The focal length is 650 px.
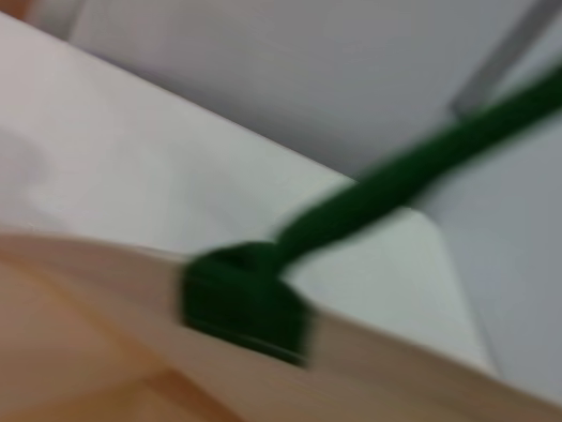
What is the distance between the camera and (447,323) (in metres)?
0.490

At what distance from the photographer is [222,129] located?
1.607 ft

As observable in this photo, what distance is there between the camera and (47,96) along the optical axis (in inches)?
15.92

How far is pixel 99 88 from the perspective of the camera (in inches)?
17.26

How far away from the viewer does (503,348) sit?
533 mm

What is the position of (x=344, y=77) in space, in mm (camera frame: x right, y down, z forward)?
(56, -118, 579)

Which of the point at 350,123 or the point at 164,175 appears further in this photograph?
the point at 350,123

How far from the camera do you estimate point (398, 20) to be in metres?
0.549

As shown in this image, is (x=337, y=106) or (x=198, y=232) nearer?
(x=198, y=232)

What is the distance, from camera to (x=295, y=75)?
0.565 metres

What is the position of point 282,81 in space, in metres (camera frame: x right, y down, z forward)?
(0.001, -0.112, 0.564)

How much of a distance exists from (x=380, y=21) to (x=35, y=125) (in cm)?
29.9

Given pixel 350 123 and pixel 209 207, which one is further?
pixel 350 123

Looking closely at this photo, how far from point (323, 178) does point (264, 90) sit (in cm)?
10.2

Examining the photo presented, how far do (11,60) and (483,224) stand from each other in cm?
40.2

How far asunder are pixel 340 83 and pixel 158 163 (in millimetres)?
228

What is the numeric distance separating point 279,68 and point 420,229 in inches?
7.36

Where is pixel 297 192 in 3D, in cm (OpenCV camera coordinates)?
(1.2, -1.4, 47.9)

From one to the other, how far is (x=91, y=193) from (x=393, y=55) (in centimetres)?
31.6

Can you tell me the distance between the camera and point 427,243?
567 mm

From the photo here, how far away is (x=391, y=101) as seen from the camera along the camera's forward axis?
0.606 metres
